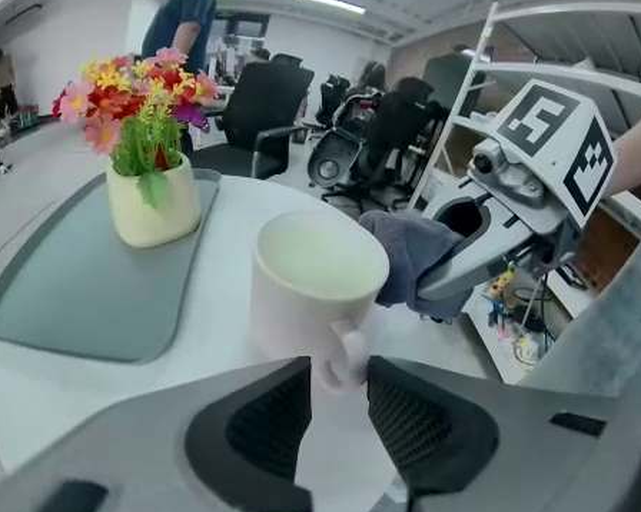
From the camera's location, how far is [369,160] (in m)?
1.479

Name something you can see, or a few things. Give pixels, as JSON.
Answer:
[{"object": "mug", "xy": [316, 278]}]

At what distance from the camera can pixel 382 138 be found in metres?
1.363

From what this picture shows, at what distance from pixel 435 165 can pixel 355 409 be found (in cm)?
178.1

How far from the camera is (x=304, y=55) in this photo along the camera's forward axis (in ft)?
10.002

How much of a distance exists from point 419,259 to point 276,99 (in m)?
1.268

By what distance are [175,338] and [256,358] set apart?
2.66 inches

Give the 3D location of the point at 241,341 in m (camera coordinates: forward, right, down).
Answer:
(0.166, -0.065, 0.069)

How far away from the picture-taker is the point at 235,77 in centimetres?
201.8

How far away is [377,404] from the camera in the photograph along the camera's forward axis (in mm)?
90

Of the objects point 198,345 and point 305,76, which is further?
point 305,76

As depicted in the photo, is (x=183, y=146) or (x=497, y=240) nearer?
(x=497, y=240)

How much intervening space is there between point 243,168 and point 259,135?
21.9 centimetres

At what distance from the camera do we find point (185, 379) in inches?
5.14

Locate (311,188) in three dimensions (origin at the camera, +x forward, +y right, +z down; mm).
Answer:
(2069, -96, -667)

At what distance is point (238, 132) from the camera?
112.7 cm

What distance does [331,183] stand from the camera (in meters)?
1.604

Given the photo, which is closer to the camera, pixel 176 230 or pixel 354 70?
pixel 176 230
